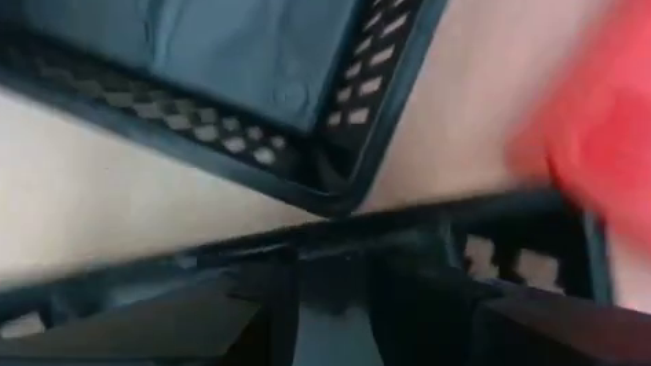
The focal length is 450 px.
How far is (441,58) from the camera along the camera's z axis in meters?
0.15

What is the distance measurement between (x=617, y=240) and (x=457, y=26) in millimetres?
91

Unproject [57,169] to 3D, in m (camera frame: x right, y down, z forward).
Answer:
(-0.086, -0.004, 0.136)

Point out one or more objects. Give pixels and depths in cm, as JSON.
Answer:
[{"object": "black basket", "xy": [175, 30], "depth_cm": 14.7}]

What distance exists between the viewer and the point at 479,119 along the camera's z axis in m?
0.15

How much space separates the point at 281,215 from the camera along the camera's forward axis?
0.15 meters

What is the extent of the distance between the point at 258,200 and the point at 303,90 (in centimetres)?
4.0

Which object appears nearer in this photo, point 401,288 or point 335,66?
point 401,288

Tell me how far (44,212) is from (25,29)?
6.1cm

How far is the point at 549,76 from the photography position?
0.503ft

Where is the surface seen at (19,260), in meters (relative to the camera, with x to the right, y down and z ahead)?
(-0.099, 0.025, 0.135)

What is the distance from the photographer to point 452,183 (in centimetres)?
15.0

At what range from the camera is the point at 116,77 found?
0.459 ft

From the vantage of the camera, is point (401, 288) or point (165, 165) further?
point (165, 165)

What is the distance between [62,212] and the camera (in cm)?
13.6

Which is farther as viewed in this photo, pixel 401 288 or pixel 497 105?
pixel 497 105

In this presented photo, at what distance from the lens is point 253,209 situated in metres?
0.14

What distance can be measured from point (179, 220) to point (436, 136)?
0.09 m
